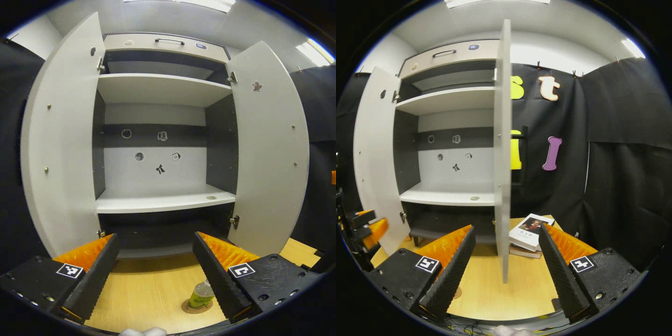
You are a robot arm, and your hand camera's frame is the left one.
What's the distance from my viewpoint to the spot at (x=243, y=175) (mm)?
440mm.

Which sits closer to the camera, the spot at (x=241, y=201) or the spot at (x=177, y=177), in this frame?
The spot at (x=241, y=201).

Please tell me the depth of the spot at (x=218, y=64) as seen from the camera. Report lengths in mm.
439mm.

Range to the spot at (x=237, y=101) (mm)?
425mm.

Depth of the spot at (x=171, y=82) from the viewer (mm)?
411mm.

Give an estimate of the distance between the spot at (x=177, y=177) and the spot at (x=241, y=201). Report lengths in mm.
324mm.

From this vantage point, how far off is the spot at (x=201, y=83) (mm)?
412mm.

